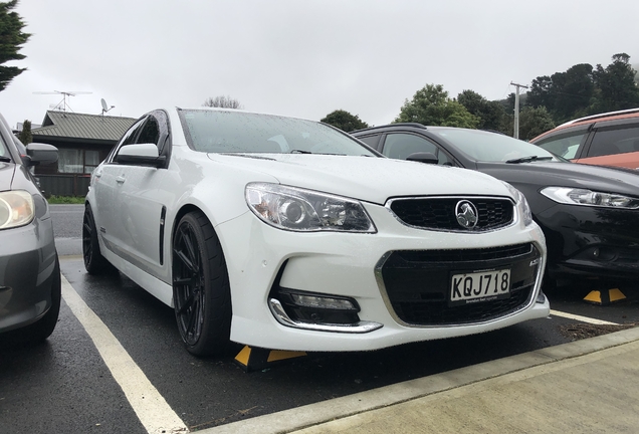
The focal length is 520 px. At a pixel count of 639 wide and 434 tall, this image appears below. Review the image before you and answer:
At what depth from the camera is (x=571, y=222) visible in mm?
3715

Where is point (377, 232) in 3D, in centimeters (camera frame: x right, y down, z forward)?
(25, 7, 220)

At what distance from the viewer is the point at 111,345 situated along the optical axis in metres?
2.89

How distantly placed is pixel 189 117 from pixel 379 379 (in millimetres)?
2147

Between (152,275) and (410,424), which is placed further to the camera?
(152,275)

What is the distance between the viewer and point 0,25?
20.8 meters

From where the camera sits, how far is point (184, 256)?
107 inches

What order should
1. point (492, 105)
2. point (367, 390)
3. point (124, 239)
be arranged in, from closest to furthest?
point (367, 390), point (124, 239), point (492, 105)

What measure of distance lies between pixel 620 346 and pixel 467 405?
1279 mm

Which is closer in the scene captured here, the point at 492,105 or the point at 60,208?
the point at 60,208

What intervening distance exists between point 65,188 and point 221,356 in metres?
26.1

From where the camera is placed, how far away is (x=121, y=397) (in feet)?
7.14

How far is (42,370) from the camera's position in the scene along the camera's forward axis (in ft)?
8.25

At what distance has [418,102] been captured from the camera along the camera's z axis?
153 feet

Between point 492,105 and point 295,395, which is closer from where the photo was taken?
point 295,395

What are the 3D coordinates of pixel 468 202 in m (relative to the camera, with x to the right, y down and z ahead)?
(0.72, -0.07, 2.49)

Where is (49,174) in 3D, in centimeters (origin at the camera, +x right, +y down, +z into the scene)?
(-1367, -216, 2620)

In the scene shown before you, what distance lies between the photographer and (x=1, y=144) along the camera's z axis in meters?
3.11

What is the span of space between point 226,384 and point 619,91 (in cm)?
8146

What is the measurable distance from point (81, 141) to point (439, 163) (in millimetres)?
26785

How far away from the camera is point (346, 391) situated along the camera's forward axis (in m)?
2.25

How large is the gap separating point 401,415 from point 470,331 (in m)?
0.62

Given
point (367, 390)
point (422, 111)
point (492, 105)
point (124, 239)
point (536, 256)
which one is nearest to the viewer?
point (367, 390)
